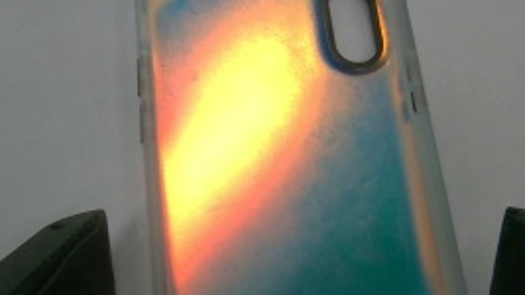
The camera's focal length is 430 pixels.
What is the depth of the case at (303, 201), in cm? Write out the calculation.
Physical size: about 8.1 cm
Endpoints: (147, 213), (445, 191)
Size in pixels = sqrt((445 - 147)^2 + (213 - 191)^2) = 299 px
Depth = focal length * physical size / size in pixels = 430 * 8.1 / 299 = 11.6 cm
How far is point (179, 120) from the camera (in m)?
0.11
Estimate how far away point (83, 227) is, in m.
0.08
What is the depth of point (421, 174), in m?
0.12
